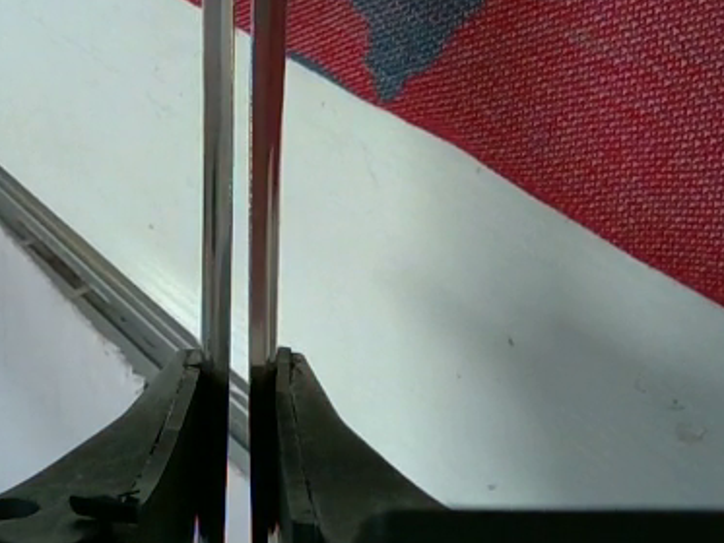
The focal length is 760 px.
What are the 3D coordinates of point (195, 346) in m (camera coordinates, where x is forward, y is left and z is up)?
(0.320, 0.072, -0.032)

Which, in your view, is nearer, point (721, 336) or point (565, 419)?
point (721, 336)

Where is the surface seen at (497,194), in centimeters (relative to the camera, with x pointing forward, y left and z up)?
(20.2, -3.5, 2.0)

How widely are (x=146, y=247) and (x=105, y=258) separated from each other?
0.04 metres

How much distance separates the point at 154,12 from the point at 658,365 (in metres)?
0.20

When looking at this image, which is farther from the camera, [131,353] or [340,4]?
[131,353]

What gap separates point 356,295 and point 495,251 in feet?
0.18

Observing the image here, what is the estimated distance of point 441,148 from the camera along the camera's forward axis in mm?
206

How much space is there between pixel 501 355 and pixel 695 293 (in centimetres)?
5.8

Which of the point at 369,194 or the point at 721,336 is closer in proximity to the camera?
the point at 721,336

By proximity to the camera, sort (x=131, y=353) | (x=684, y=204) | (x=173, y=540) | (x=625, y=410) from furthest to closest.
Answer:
1. (x=131, y=353)
2. (x=625, y=410)
3. (x=684, y=204)
4. (x=173, y=540)

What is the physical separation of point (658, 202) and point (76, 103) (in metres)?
0.24

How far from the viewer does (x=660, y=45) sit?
162mm

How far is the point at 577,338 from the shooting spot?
203 millimetres

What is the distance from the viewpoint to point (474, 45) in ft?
0.60

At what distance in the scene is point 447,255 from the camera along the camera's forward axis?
219 mm

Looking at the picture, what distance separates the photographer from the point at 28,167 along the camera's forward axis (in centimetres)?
36.1

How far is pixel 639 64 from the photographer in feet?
0.54

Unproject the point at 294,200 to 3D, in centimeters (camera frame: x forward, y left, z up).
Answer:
(25.0, 2.3, 2.3)

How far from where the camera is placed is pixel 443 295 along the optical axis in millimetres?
226

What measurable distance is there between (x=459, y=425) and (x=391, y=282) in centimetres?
4.9

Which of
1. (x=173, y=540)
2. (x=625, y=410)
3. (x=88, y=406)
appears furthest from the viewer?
(x=88, y=406)

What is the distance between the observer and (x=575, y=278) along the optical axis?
0.647ft
